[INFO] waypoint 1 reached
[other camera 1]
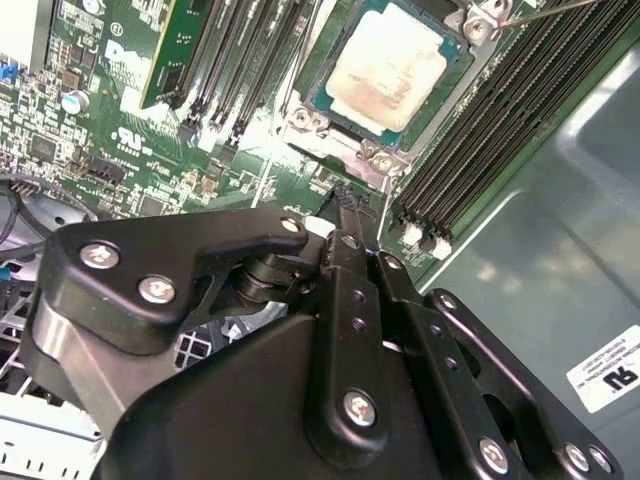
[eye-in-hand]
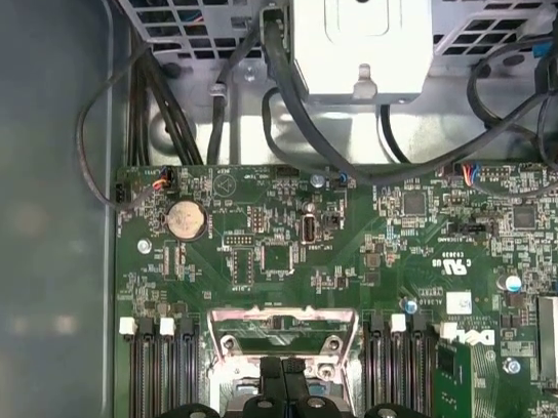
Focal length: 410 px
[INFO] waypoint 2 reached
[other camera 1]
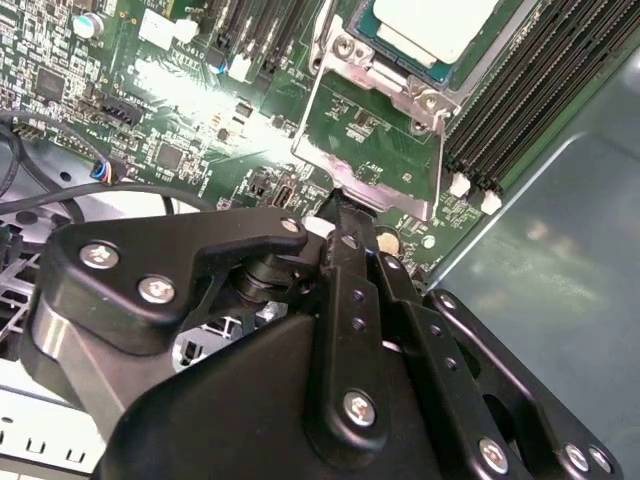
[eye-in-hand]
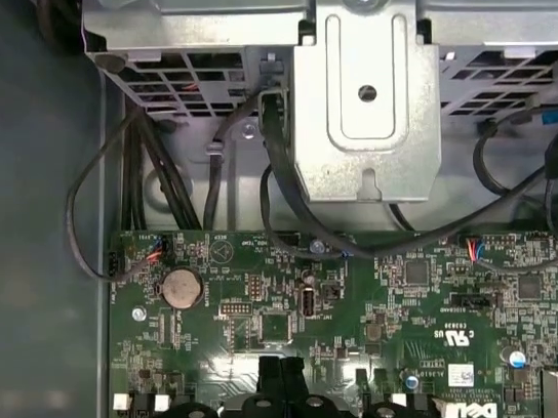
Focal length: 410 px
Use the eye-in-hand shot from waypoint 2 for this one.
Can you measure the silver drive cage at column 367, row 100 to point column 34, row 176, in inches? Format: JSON {"result_in": 4.9}
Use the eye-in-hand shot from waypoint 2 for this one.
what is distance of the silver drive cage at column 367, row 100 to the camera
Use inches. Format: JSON {"result_in": 5.4}
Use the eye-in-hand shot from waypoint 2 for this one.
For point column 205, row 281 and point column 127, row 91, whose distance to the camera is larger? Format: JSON {"result": "point column 205, row 281"}
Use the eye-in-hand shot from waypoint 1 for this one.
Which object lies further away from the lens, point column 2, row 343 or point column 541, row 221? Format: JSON {"result": "point column 541, row 221"}
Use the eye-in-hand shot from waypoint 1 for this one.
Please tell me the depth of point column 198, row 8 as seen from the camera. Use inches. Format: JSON {"result_in": 7.2}
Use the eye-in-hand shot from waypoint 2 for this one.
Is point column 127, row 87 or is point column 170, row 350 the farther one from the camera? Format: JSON {"result": "point column 170, row 350"}
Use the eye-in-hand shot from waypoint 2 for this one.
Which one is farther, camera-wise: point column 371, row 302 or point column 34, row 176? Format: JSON {"result": "point column 371, row 302"}
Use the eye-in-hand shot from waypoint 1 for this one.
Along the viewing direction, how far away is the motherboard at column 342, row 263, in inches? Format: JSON {"result_in": 8.6}
